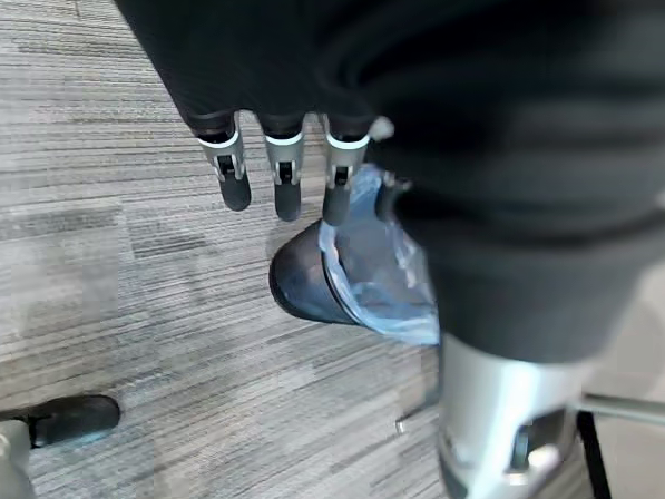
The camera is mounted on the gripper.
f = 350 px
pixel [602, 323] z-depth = 68 millimeters.
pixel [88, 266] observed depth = 510 millimeters.
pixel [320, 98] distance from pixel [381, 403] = 716 millimeters.
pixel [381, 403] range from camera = 700 millimeters.
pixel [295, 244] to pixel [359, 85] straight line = 494 millimeters.
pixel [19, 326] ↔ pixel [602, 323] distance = 622 millimeters.
